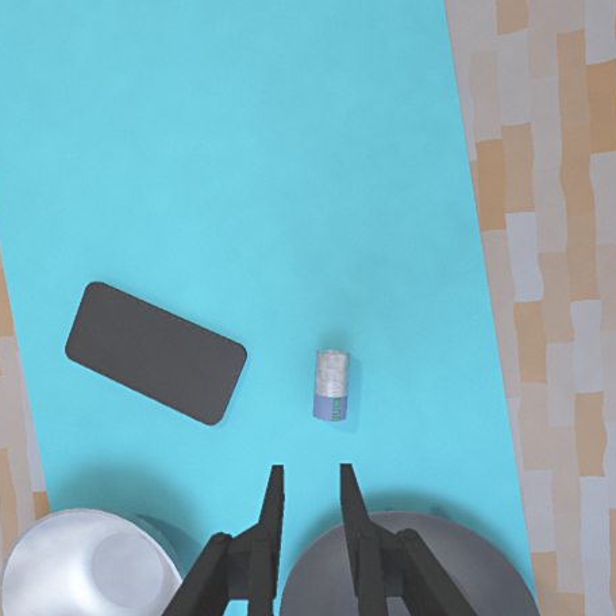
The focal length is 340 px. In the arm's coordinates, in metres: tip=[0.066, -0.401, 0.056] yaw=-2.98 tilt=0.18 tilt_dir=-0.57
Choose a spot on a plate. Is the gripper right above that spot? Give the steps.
Plate: pixel (464, 555)
Spot straight below the gripper: (327, 416)
Offset right in the picture ≈ 0.102 m
Offset up in the picture ≈ -0.100 m
Picture right, in the arm's axes = (cos(yaw), sin(yaw)) = (cos(-2.98), sin(-2.98)) = (-0.987, -0.161)
Picture up, in the arm's axes = (-sin(yaw), cos(yaw)) = (0.161, -0.987)
Move = offset right × picture right + offset up × picture up = 0.102 × (-0.987, -0.161) + (-0.100) × (0.161, -0.987) = (-0.117, 0.082) m
Goal = tip + move = (0.066, -0.401) + (-0.117, 0.082) = (-0.051, -0.319) m
Length of the move = √((-0.117)² + 0.082²) = 0.143 m
Lined up (within 0.02 m)? 0.143 ≥ 0.02, so no
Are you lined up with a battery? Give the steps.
Battery: pixel (331, 385)
Spot straight below the gripper: (327, 416)
Offset right in the picture ≈ 0.005 m
Offset up in the picture ≈ 0.032 m
Picture right, in the arm's axes = (cos(yaw), sin(yaw)) = (cos(-2.98), sin(-2.98)) = (-0.987, -0.161)
Picture up, in the arm's axes = (-sin(yaw), cos(yaw)) = (0.161, -0.987)
Move = offset right × picture right + offset up × picture up = 0.005 × (-0.987, -0.161) + 0.032 × (0.161, -0.987) = (0.000, -0.032) m
Goal = tip + move = (0.066, -0.401) + (0.000, -0.032) = (0.066, -0.433) m
Length of the move = √(0.000² + (-0.032)²) = 0.032 m
Lined up (within 0.02 m)? 0.032 ≥ 0.02, so no
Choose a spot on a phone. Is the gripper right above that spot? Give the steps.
Phone: pixel (156, 353)
Spot straight below the gripper: (327, 416)
Offset right in the picture ≈ -0.141 m
Offset up in the picture ≈ 0.052 m
Picture right, in the arm's axes = (cos(yaw), sin(yaw)) = (cos(-2.98), sin(-2.98)) = (-0.987, -0.161)
Picture up, in the arm's axes = (-sin(yaw), cos(yaw)) = (0.161, -0.987)
Move = offset right × picture right + offset up × picture up = -0.141 × (-0.987, -0.161) + 0.052 × (0.161, -0.987) = (0.148, -0.029) m
Goal = tip + move = (0.066, -0.401) + (0.148, -0.029) = (0.214, -0.430) m
Length of the move = √(0.148² + (-0.029)²) = 0.151 m
Lined up (within 0.02 m)? 0.151 ≥ 0.02, so no
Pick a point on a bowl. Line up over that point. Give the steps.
Bowl: pixel (87, 581)
Spot straight below the gripper: (327, 416)
Offset right in the picture ≈ -0.218 m
Offset up in the picture ≈ -0.155 m
Picture right, in the arm's axes = (cos(yaw), sin(yaw)) = (cos(-2.98), sin(-2.98)) = (-0.987, -0.161)
Picture up, in the arm's axes = (-sin(yaw), cos(yaw)) = (0.161, -0.987)
Move = offset right × picture right + offset up × picture up = -0.218 × (-0.987, -0.161) + (-0.155) × (0.161, -0.987) = (0.190, 0.188) m
Goal = tip + move = (0.066, -0.401) + (0.190, 0.188) = (0.256, -0.213) m
Length of the move = √(0.190² + 0.188²) = 0.267 m
Lined up before the move (within 0.02 m)? 0.267 ≥ 0.02, so no
